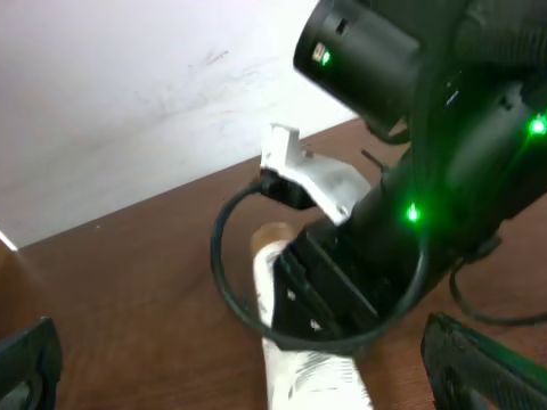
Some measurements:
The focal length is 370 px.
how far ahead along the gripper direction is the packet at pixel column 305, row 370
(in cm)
8.3 cm.

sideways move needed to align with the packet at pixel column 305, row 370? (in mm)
Right by 37 mm.

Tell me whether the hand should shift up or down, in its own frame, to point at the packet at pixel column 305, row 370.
Down.

